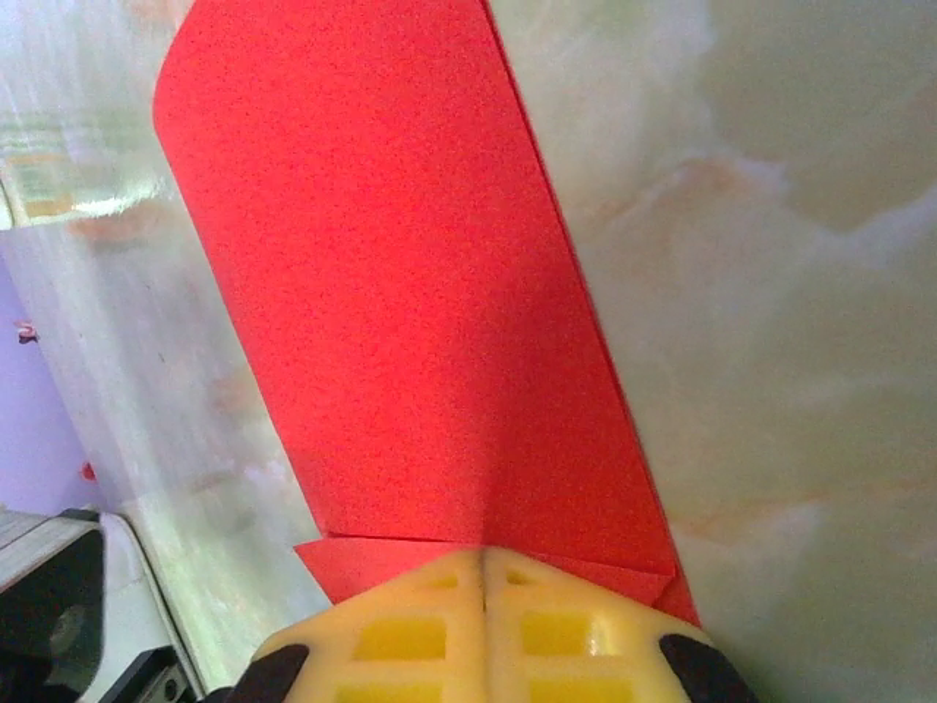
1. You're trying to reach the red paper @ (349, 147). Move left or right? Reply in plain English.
From what I can see, left.
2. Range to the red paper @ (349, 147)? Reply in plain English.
Somewhere near 8.8 cm.
